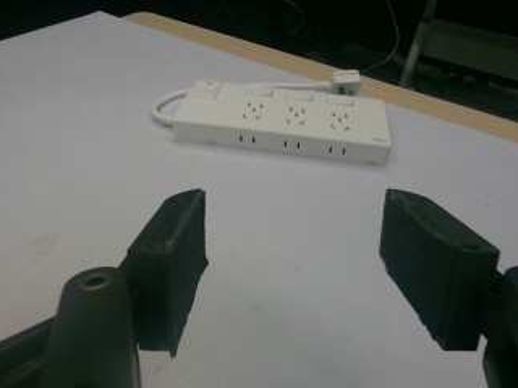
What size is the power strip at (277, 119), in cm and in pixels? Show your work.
Real size ~ 21.2 cm
Endpoints: (178, 107), (389, 133)
Size in pixels = sqrt((389 - 178)**2 + (133 - 107)**2) = 213 px
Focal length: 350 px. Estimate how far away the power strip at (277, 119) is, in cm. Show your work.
Distance from the camera = focal length * real size / size in pixels = 350 * 21.2 / 213 = 34.8 cm
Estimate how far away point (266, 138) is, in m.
0.343
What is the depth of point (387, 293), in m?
0.243
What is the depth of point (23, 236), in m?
0.266
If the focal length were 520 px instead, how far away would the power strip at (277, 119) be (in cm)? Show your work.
Distance from the camera = focal length * real size / size in pixels = 520 * 21.2 / 213 = 51.8 cm
